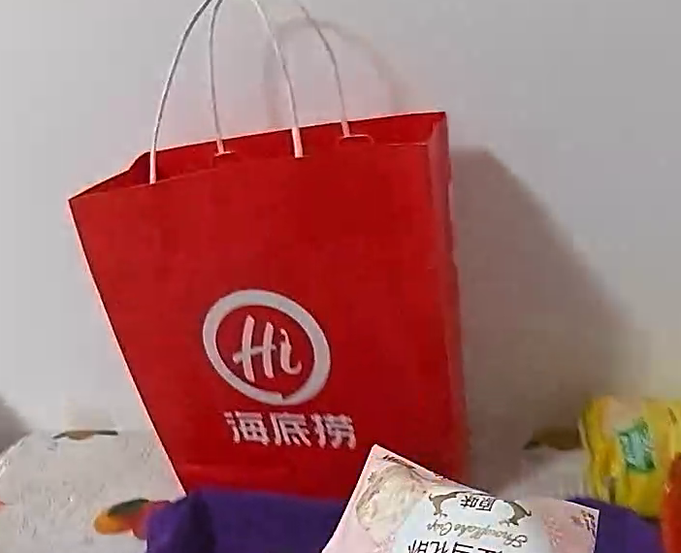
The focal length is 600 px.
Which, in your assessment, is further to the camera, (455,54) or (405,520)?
(455,54)

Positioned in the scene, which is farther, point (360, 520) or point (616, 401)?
point (616, 401)

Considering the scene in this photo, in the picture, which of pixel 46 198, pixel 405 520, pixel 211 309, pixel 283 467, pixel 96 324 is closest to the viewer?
pixel 405 520

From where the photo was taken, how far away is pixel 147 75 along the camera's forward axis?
43.9 cm

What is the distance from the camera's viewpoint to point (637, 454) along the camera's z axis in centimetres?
36.6

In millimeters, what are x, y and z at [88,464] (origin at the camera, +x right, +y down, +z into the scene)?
(-257, 172, 542)

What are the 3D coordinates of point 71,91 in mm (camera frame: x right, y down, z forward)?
(-227, -165, 454)

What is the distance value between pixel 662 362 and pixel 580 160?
18.8 cm

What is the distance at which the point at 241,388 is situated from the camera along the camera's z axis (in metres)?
0.389

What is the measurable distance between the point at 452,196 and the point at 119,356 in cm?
34.7

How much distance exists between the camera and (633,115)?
381 mm

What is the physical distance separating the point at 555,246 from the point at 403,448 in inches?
7.49

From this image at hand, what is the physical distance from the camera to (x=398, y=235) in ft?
1.052

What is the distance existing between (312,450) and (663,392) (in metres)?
0.305

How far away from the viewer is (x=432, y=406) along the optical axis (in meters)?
0.365

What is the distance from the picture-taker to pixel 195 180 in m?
0.330

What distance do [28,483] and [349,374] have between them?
0.393 metres

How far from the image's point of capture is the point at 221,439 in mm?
419

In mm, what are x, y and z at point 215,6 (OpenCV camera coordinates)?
(-96, -204, 408)

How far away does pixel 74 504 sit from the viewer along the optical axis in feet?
1.612

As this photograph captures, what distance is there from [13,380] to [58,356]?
9.1 centimetres

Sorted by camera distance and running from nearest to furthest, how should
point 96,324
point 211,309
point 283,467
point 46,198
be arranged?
1. point 211,309
2. point 283,467
3. point 46,198
4. point 96,324

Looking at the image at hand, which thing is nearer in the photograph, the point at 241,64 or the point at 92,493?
the point at 241,64
